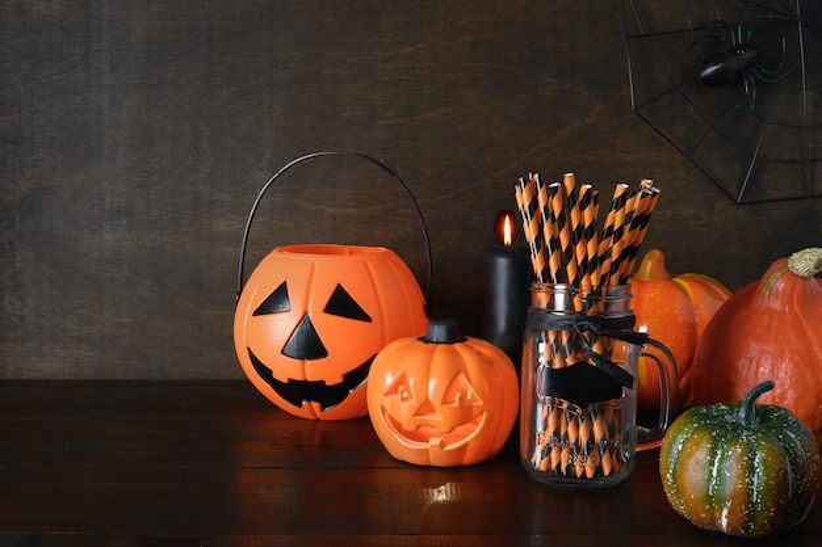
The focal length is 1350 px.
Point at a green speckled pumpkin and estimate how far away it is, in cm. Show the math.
Location: (741, 467)
Opposite edges: (659, 458), (818, 475)
Apparent span = sqrt((818 - 659)^2 + (475 - 458)^2) = 160 px
Actual span: about 10.1 cm
Depth = focal length * actual span / apparent span = 1350 * 10.1 / 160 = 85.2 cm
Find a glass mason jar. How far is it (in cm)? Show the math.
Location: (586, 386)
Opposite edges: (586, 289), (586, 486)
Apparent span = 486 - 289 = 197 px
Actual span: about 13.6 cm
Depth = focal length * actual span / apparent span = 1350 * 13.6 / 197 = 93.2 cm
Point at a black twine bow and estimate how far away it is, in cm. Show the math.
Location: (592, 336)
Opposite edges: (528, 308), (642, 344)
Apparent span = sqrt((642 - 528)^2 + (344 - 308)^2) = 120 px
Actual span: about 8.2 cm
Depth = focal length * actual span / apparent span = 1350 * 8.2 / 120 = 92.2 cm
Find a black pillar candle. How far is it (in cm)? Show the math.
Location: (506, 291)
Opposite edges: (506, 211), (518, 369)
Apparent span = sqrt((518 - 506)^2 + (369 - 211)^2) = 158 px
Actual span: about 12.7 cm
Depth = focal length * actual span / apparent span = 1350 * 12.7 / 158 = 108.5 cm
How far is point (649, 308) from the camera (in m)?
1.075
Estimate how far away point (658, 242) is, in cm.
119.9
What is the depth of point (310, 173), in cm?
118.9
